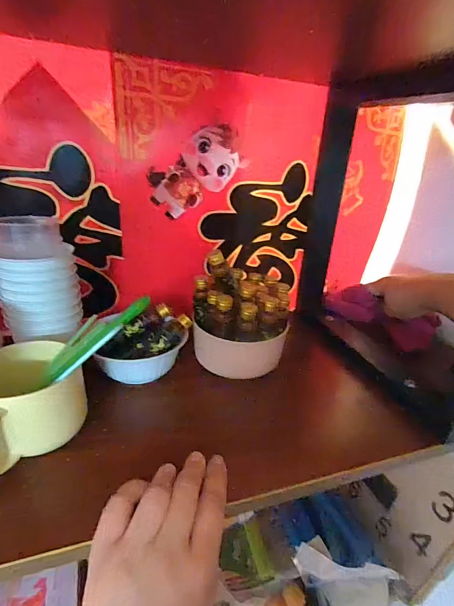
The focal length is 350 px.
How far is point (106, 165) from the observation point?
0.395 metres

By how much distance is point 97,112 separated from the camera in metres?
0.377

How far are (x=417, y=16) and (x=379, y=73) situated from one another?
0.176 ft

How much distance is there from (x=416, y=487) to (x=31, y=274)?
0.530 m

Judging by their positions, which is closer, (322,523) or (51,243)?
(51,243)

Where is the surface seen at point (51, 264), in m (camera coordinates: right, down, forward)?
(-0.156, -0.033, 0.324)

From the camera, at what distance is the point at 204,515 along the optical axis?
0.726 ft

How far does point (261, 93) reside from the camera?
409 millimetres

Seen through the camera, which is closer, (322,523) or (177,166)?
(177,166)

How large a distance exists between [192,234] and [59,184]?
15.1 centimetres

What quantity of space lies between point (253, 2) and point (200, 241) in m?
0.250

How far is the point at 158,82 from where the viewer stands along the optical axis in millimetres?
374

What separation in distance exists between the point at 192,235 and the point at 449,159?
351 millimetres

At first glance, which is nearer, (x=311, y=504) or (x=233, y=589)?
(x=233, y=589)

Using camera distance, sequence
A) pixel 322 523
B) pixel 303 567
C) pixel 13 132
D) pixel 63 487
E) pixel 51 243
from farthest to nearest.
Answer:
pixel 322 523 → pixel 303 567 → pixel 13 132 → pixel 51 243 → pixel 63 487

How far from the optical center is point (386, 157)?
507mm

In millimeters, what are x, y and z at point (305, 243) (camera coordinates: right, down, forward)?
(114, -83, 509)

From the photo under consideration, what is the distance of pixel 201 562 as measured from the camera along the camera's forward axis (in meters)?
0.201

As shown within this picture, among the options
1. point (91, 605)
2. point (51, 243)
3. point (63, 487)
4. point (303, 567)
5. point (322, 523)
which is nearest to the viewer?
point (91, 605)

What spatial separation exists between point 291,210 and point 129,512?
0.410 m

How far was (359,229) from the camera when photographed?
55.2cm

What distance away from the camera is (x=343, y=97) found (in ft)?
1.390

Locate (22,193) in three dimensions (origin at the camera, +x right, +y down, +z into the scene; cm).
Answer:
(-21.5, -11.3, 39.2)
